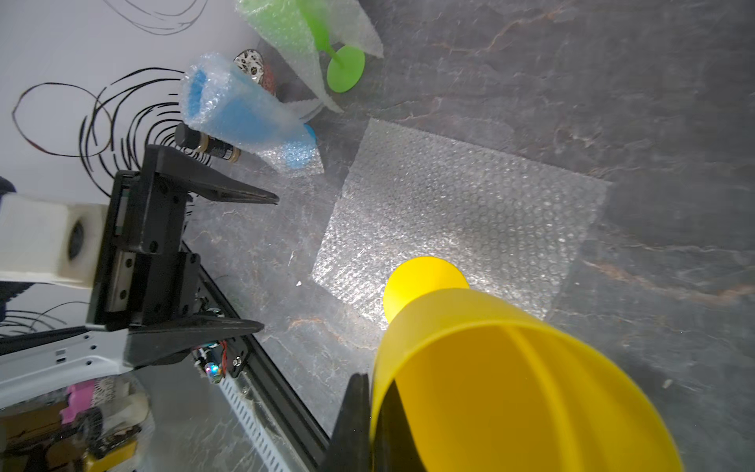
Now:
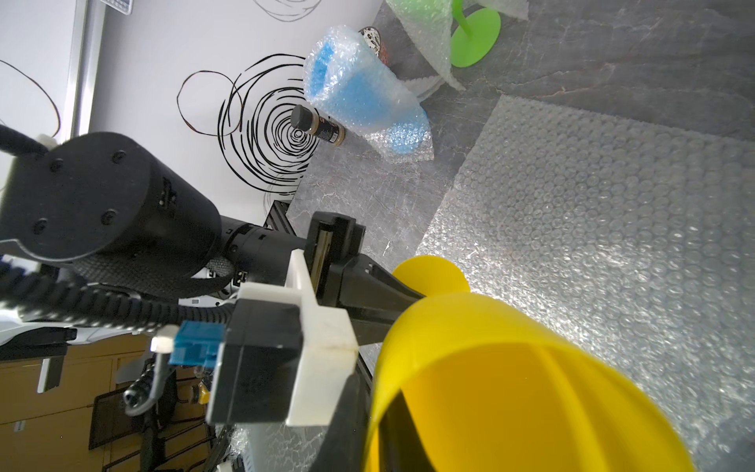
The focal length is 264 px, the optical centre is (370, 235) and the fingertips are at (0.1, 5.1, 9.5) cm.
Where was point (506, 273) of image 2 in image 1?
[387, 264]
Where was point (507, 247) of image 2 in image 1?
[386, 242]
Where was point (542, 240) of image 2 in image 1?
[408, 234]
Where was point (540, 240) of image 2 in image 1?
[407, 234]
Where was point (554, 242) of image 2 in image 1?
[416, 234]
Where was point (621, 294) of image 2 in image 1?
[459, 266]
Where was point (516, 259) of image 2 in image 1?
[393, 251]
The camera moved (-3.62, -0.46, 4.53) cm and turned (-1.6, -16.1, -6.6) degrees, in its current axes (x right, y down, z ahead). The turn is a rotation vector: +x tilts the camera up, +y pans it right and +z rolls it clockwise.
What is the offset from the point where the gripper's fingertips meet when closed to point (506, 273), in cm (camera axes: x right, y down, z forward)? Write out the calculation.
Same point in image 1: (387, 264)
Lens distortion: small
Without the rotation = (387, 264) rotated by (1.6, 16.1, 6.6) degrees = (461, 264)
Shift in x = 461 - 506 = -45 px
Pixels from centre = 461 - 370 = 91 px
Depth = (focal length * move right - pixels from centre * move ahead) / shift = (264 * (-3.62) - 91 * 4.53) / (-45) = (-955.68 - 412.23) / (-45) = -1367.91 / (-45) = 30.4 cm
Right of the camera ~ 15.7 cm
Down from the camera ~ 4.2 cm
Offset = (right, down, depth) - fingertips = (15.7, 4.2, 30.4) - (0.1, 5.1, 9.5) = (15.6, -0.9, 20.9) cm
Between the fingers? no
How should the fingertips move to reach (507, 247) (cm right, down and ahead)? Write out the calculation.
Same point in image 1: (386, 242)
Lens distortion: small
Without the rotation = (386, 242) rotated by (1.6, 16.1, 6.6) degrees = (463, 241)
Shift in x = 463 - 507 = -44 px
Pixels from centre = 463 - 370 = 93 px
Depth = (focal length * move right - pixels from centre * move ahead) / shift = (264 * (-3.62) - 93 * 4.53) / (-44) = (-955.68 - 421.29) / (-44) = -1376.97 / (-44) = 31.3 cm
Right of the camera = (x - centre x) * depth / focal length = (507 - 370) * 31.3 / 264 = 16.2 cm
Down from the camera = (y - centre y) * depth / focal length = (247 - 235) * 31.3 / 264 = 1.4 cm
Offset = (right, down, depth) - fingertips = (16.2, 1.4, 31.3) - (0.1, 5.1, 9.5) = (16.1, -3.7, 21.8) cm
Between the fingers? no
